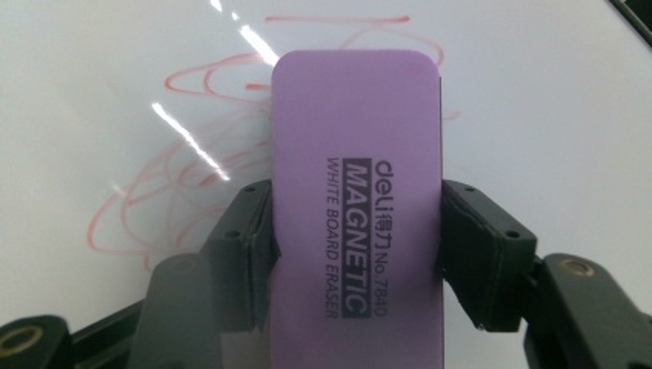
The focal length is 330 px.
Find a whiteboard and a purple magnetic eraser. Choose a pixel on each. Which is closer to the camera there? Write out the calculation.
Whiteboard: pixel (134, 77), depth ≈ 12.1 cm
Purple magnetic eraser: pixel (355, 129), depth ≈ 8.5 cm
Depths: 8.5 < 12.1
Closer: purple magnetic eraser
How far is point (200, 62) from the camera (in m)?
0.123
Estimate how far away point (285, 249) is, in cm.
8.7
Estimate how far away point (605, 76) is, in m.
0.129
